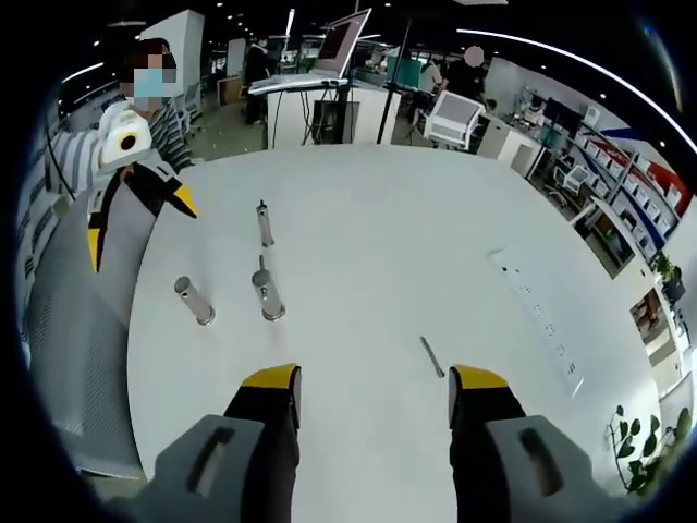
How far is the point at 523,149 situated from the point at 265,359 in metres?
3.811

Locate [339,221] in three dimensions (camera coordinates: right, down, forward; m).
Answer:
(-0.038, -0.069, 0.350)

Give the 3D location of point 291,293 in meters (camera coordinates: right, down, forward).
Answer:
(-0.084, 0.031, 0.257)

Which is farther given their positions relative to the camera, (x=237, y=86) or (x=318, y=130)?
(x=237, y=86)

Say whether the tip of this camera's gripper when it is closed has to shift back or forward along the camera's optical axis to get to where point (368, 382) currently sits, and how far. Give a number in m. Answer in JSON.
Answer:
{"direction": "forward", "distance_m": 0.081}

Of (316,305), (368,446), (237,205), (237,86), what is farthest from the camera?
(237,86)

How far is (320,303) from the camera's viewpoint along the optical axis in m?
0.256

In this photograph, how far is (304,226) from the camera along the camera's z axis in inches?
13.05

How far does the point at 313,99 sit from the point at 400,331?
6.228 feet

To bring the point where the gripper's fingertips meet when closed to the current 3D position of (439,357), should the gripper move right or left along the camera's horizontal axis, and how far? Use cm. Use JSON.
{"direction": "right", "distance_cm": 8.0}

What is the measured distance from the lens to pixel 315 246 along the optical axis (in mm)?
309

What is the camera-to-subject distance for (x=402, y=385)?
21.0 centimetres

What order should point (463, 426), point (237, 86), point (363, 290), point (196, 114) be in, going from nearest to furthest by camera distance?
point (463, 426) < point (363, 290) < point (196, 114) < point (237, 86)

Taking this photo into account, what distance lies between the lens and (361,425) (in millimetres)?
178

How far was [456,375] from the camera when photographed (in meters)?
0.092

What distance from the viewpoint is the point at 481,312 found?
0.926 feet

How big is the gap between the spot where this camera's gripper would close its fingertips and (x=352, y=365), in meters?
0.099

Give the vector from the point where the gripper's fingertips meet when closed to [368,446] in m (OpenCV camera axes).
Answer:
(0.000, 0.103, 0.040)

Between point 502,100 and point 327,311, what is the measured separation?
5.951 m

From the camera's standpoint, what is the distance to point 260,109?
258.7 cm

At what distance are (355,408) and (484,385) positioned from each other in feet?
0.485

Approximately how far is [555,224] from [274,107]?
1993 millimetres

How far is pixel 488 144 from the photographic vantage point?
2.601 metres

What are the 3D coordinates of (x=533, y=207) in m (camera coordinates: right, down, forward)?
(0.524, -0.183, 0.560)

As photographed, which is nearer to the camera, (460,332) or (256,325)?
(256,325)

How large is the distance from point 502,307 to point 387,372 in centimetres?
20.1
